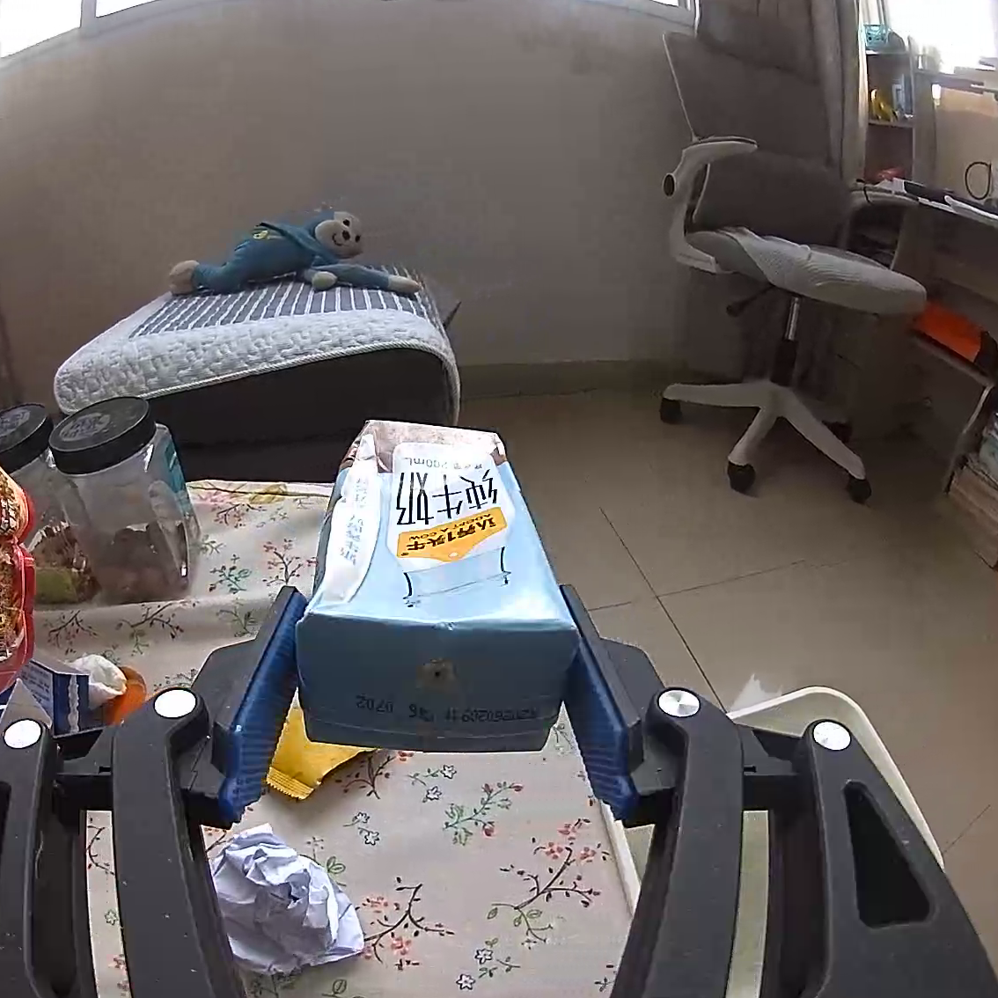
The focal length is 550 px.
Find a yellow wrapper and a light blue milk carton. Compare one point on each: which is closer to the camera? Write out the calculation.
Yellow wrapper: pixel (300, 762), depth ≈ 27.9 cm
Light blue milk carton: pixel (437, 635), depth ≈ 9.0 cm
Compare the depths: 9.0 < 27.9
Answer: light blue milk carton
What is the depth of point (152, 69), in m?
0.87
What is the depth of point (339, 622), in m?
0.09
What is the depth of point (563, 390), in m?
1.41
